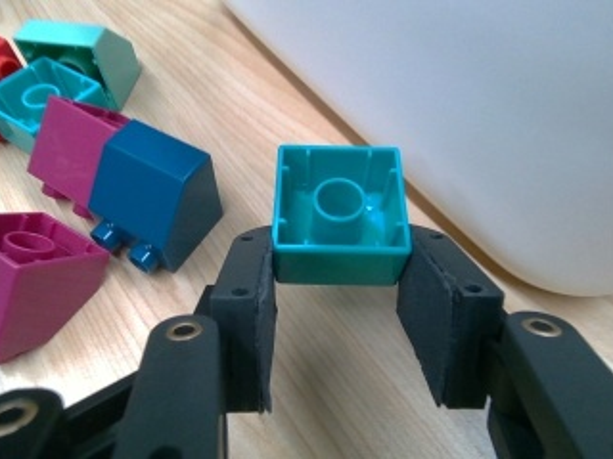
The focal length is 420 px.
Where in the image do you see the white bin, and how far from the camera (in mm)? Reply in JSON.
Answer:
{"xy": [522, 115], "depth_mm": 98}

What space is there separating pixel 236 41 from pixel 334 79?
8.1cm

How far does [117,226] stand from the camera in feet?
0.439

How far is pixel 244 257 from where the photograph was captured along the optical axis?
8.6cm

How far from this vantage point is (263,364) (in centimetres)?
7.6

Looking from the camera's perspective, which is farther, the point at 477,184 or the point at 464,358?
the point at 477,184

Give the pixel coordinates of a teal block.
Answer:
(340, 211)

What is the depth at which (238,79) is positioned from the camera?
7.66 inches

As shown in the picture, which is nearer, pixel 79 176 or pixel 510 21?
pixel 510 21

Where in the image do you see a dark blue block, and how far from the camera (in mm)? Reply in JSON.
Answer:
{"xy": [154, 192], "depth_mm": 123}

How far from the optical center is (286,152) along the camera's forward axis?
105 mm

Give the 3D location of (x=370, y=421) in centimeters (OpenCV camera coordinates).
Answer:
(1.8, 5.3, 11.5)

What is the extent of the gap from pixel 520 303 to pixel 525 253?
0.080 feet

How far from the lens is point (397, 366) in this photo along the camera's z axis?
124mm

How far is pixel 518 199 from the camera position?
0.112 m

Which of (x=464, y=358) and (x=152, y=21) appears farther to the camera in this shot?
(x=152, y=21)

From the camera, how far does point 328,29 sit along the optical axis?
14.5 cm

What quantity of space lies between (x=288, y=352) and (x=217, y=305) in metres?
0.060

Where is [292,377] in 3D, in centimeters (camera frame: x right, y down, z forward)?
(-0.4, 4.3, 12.1)

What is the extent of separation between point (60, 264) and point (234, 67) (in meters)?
0.126
